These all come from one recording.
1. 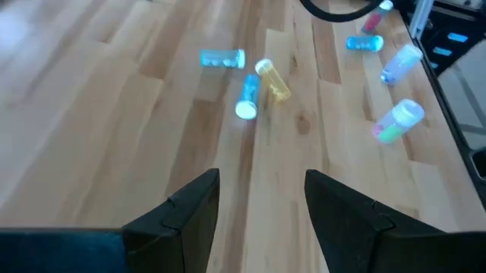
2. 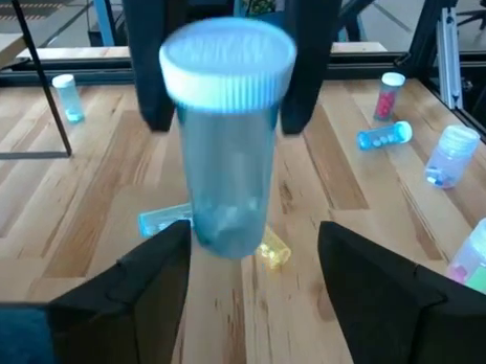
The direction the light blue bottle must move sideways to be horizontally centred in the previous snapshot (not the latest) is left.
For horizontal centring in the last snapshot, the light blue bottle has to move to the right.
